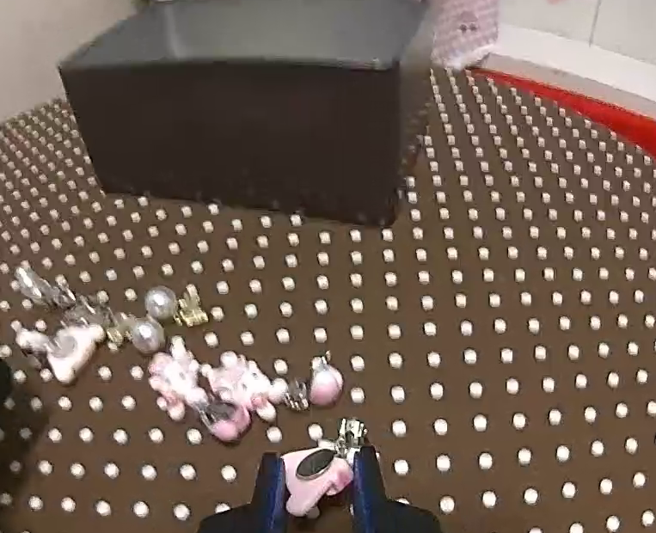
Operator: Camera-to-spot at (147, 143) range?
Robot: 8.4 in
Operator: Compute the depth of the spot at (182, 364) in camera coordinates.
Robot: 6.3 in
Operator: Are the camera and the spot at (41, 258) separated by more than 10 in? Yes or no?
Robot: no
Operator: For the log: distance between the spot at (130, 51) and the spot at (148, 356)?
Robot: 5.0 in
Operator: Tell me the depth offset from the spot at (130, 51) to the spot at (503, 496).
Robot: -2.8 in
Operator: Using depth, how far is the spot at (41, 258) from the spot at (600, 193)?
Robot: 10.0 in
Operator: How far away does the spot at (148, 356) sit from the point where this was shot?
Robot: 6.7 in
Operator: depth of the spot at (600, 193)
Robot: 8.8 in
